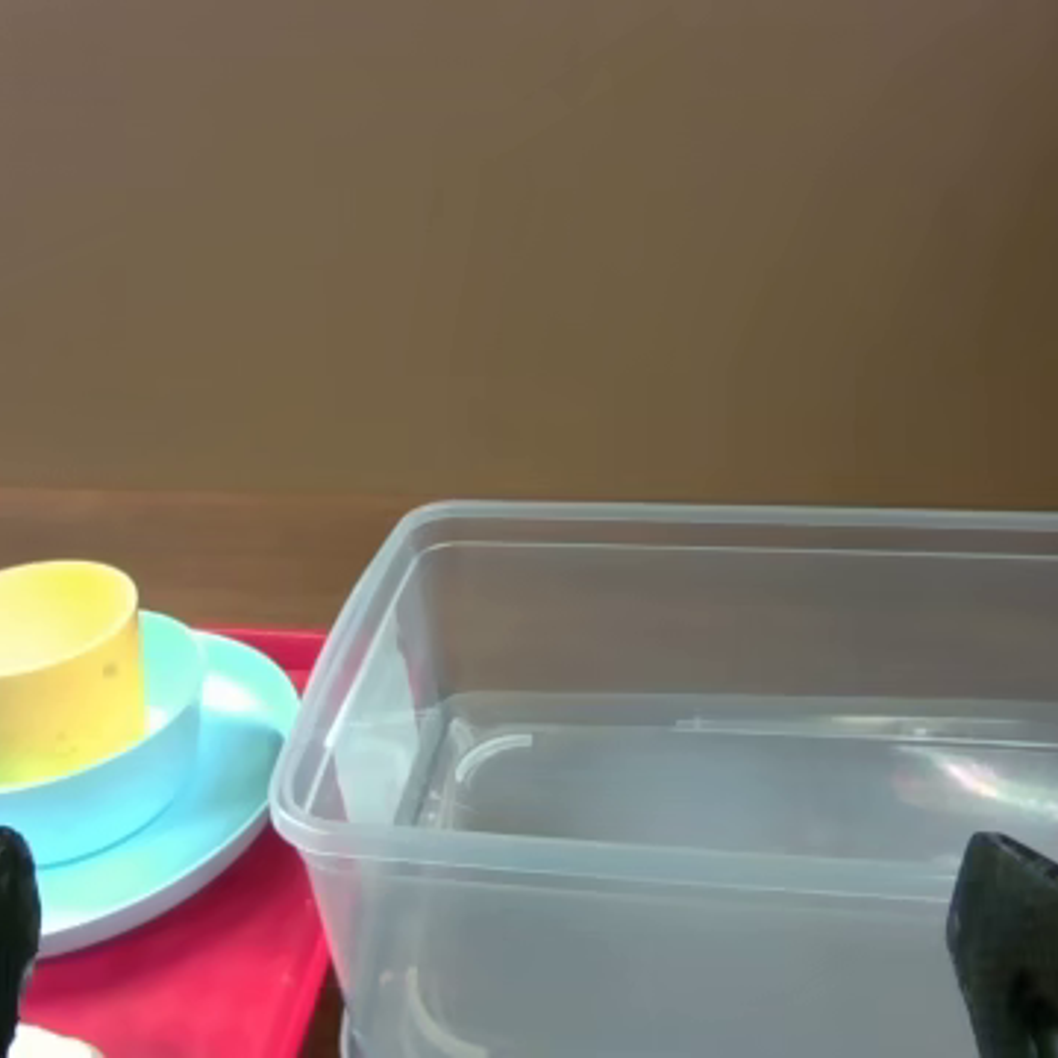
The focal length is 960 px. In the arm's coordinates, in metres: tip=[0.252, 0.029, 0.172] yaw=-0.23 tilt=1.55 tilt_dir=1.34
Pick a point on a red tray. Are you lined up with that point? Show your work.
Red tray: pixel (198, 985)
Where the gripper would land, going straight down: below the image
Error right in the image: about -0.100 m
Error up in the image: about 0.136 m
Image right, in the arm's axes = (cos(yaw), sin(yaw)) = (cos(-0.23), sin(-0.23)) = (0.974, -0.228)
Image up, in the arm's axes = (-sin(yaw), cos(yaw)) = (0.228, 0.974)
Move = error right * image right + error up * image up = -0.100 * (0.974, -0.228) + 0.136 * (0.228, 0.974) = (-0.066, 0.155) m
New position = tip + move = (0.252, 0.029) + (-0.066, 0.155) = (0.186, 0.184) m
Distance to move = sqrt((-0.066)^2 + 0.155^2) = 0.168 m
Lined up (within 0.02 m)? 0.168 >= 0.02, so no
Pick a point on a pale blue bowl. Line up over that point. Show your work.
Pale blue bowl: pixel (74, 812)
Where the gripper would land, going straight down: below the image
Error right in the image: about -0.145 m
Error up in the image: about 0.172 m
Image right, in the arm's axes = (cos(yaw), sin(yaw)) = (cos(-0.23), sin(-0.23)) = (0.974, -0.228)
Image up, in the arm's axes = (-sin(yaw), cos(yaw)) = (0.228, 0.974)
Move = error right * image right + error up * image up = -0.145 * (0.974, -0.228) + 0.172 * (0.228, 0.974) = (-0.102, 0.201) m
New position = tip + move = (0.252, 0.029) + (-0.102, 0.201) = (0.150, 0.230) m
Distance to move = sqrt((-0.102)^2 + 0.201^2) = 0.225 m
Already lined up (within 0.02 m)? 0.225 >= 0.02, so no
